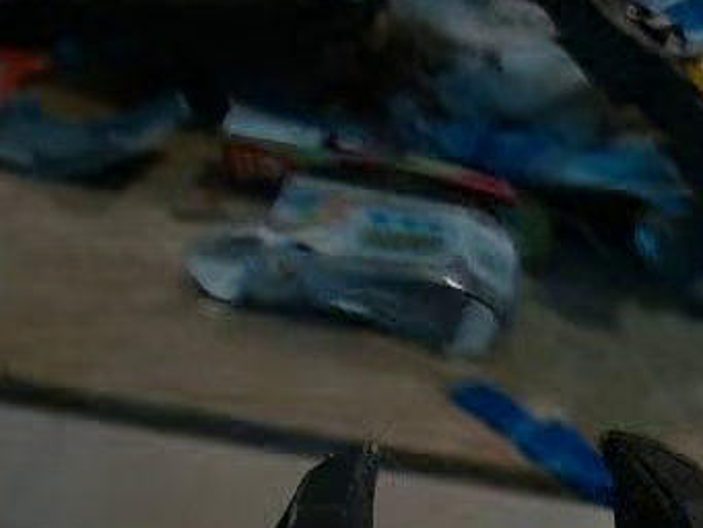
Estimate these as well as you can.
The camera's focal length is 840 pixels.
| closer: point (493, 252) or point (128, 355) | point (128, 355) |
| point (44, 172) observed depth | 0.351 m |
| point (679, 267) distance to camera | 0.323 m |
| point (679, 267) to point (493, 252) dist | 0.082 m |
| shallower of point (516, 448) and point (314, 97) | point (516, 448) |
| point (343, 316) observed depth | 0.290 m |
